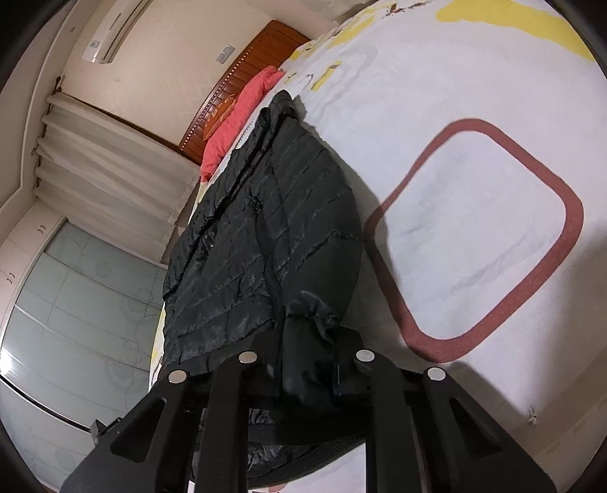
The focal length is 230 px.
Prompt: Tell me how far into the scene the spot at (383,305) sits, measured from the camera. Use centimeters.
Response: Looking through the camera, the spot at (383,305) is about 10.9 cm away.

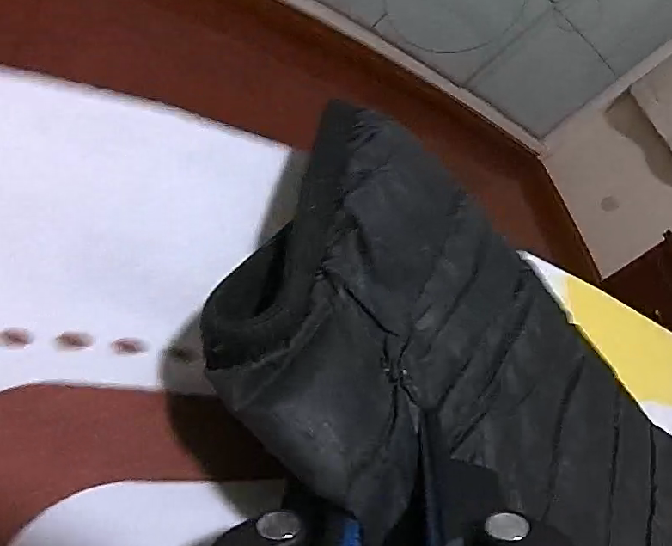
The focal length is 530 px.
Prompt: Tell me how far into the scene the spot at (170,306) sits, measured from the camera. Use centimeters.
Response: Looking through the camera, the spot at (170,306) is about 10.5 cm away.

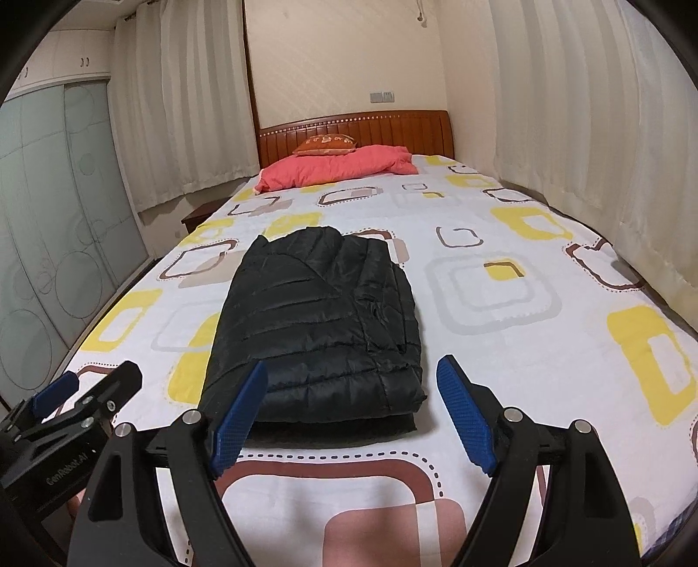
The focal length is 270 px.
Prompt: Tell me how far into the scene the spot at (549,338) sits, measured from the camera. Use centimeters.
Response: Looking through the camera, the spot at (549,338) is about 32.0 cm away.

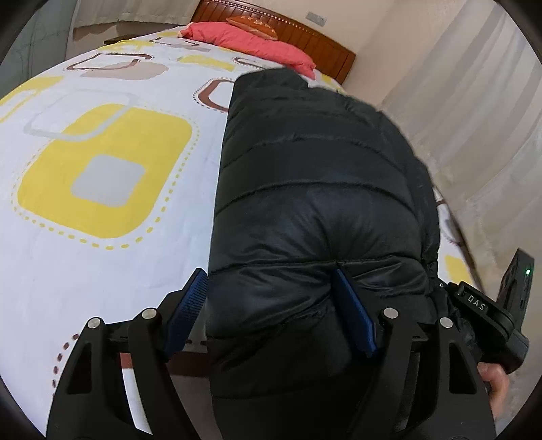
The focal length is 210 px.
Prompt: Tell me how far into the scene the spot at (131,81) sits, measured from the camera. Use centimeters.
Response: Looking through the camera, the spot at (131,81) is about 26.1 cm away.

